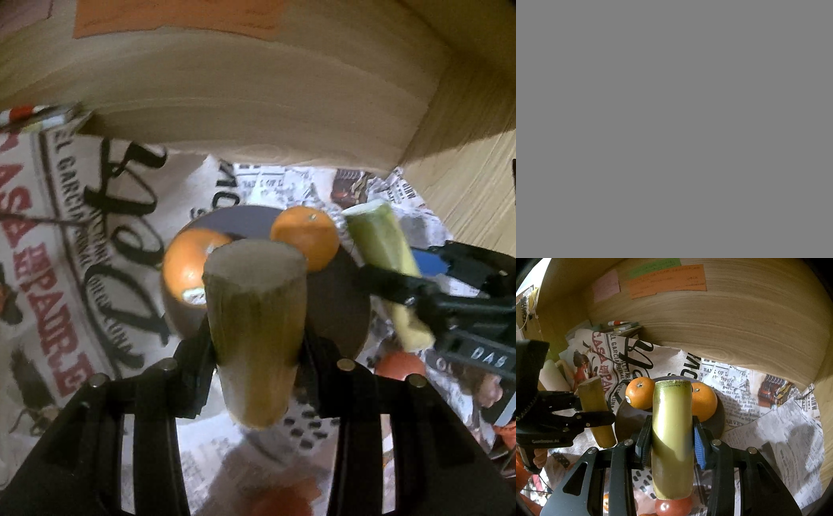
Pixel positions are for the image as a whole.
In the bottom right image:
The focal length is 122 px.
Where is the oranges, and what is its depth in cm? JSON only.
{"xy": [639, 394], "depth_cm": 20.5}
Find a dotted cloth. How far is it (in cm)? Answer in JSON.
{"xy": [642, 482], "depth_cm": 14.0}
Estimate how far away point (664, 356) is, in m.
0.282
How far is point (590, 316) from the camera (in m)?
0.354
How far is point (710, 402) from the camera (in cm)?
17.3
